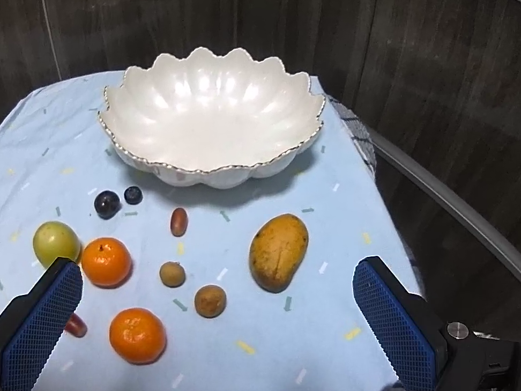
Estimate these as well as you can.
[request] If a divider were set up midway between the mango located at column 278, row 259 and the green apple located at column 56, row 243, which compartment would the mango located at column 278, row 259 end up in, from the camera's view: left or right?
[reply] right
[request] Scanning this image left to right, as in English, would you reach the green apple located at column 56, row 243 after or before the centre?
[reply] before
